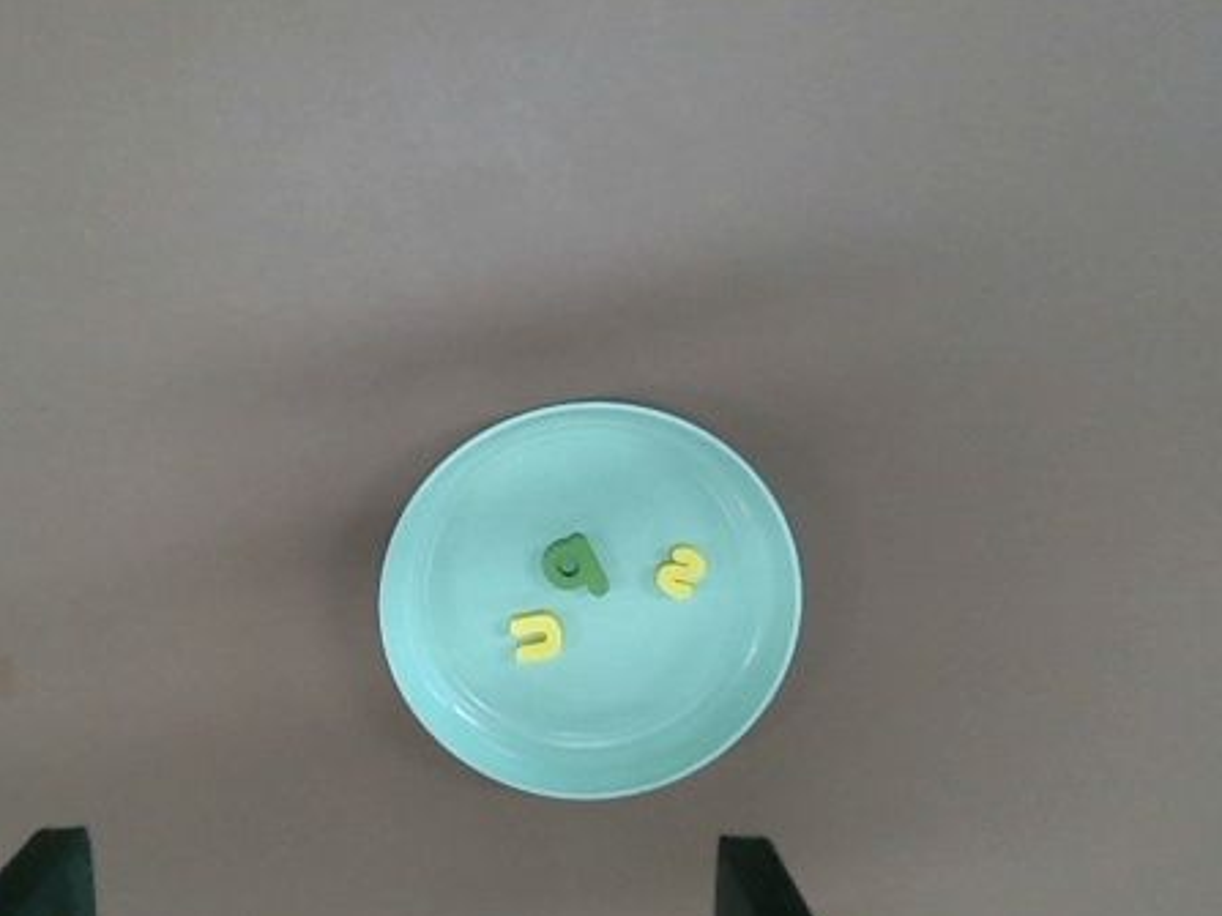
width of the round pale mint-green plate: 197 mm.
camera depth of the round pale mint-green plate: 521 mm.
